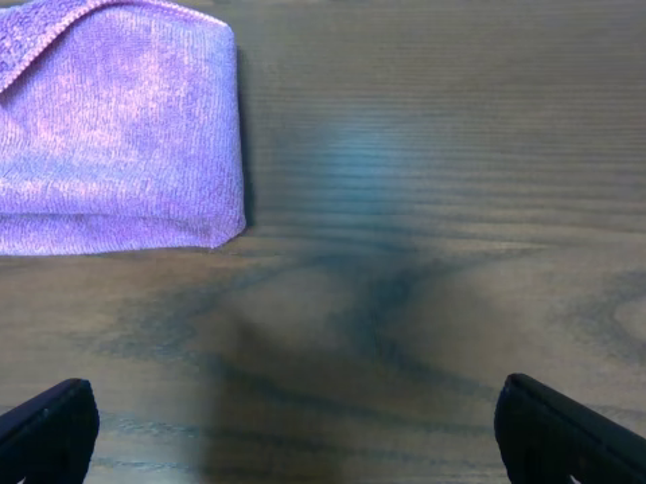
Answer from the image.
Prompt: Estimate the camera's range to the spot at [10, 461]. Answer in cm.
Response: approximately 6.4 cm

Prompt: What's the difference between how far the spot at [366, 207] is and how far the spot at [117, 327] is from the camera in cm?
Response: approximately 3.3 cm

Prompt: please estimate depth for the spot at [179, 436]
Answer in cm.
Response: approximately 17.6 cm

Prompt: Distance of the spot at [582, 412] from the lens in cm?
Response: approximately 7.7 cm

